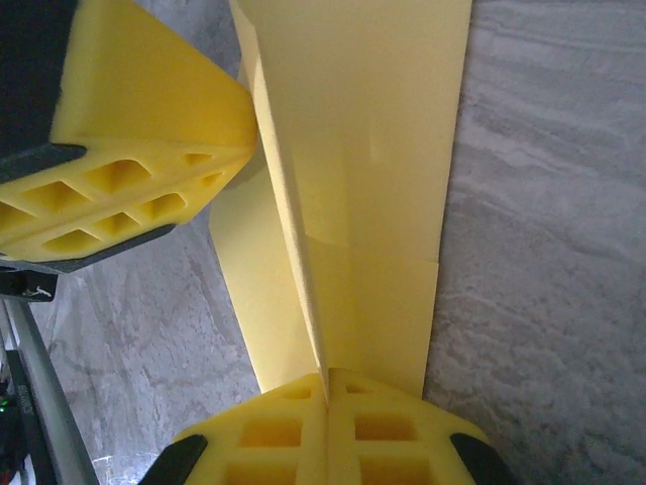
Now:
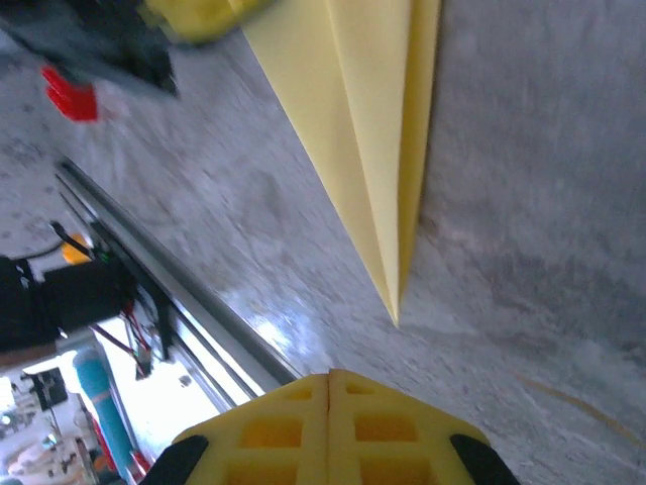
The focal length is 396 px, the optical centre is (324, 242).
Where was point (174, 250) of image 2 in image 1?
[84, 432]
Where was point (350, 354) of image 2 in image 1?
out of view
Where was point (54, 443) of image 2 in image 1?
out of view
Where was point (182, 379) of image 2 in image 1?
out of view
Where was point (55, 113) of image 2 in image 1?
hidden
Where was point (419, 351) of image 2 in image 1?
out of view
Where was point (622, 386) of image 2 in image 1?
out of view
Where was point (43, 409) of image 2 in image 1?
out of view
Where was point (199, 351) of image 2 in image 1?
out of view
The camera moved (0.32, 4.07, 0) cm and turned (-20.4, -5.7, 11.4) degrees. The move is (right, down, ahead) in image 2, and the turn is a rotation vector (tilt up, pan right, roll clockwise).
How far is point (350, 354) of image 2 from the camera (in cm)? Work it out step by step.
Match in image 1: out of view, so can't triangulate
Depth by eye ≈ 14.9 cm
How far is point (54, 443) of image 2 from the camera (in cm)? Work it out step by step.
Match in image 1: out of view, so can't triangulate
Depth by eye ≈ 109.6 cm
